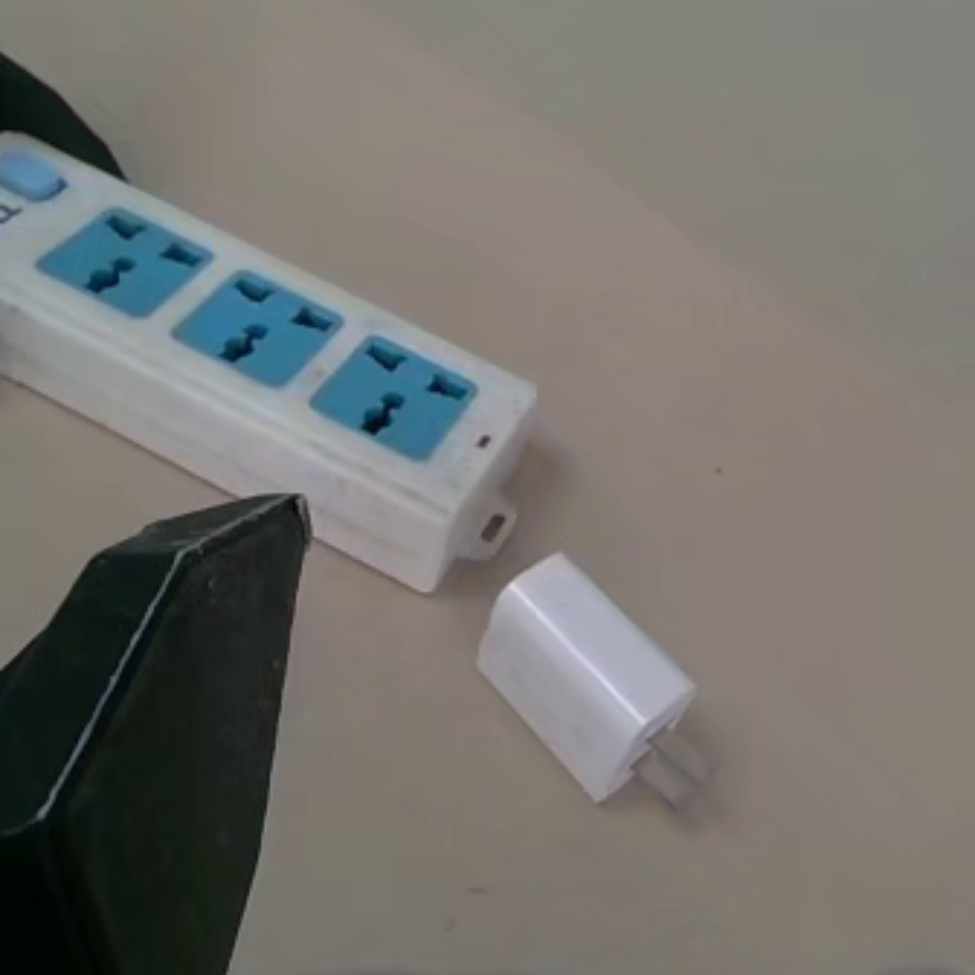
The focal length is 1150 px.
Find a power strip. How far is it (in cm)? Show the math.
Location: (65, 277)
Edge pixels: (150, 449), (253, 248)
Apparent span = sqrt((253 - 150)^2 + (449 - 248)^2) = 226 px
Real span ≈ 6.0 cm
Depth = focal length * real span / apparent span = 1150 * 6.0 / 226 = 30.5 cm
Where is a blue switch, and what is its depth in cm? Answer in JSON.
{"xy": [18, 172], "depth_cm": 30.7}
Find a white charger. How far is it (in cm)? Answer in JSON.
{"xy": [593, 683], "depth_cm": 25.5}
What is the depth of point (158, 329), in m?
0.285
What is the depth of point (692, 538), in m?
0.332
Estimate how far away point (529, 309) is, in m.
0.376
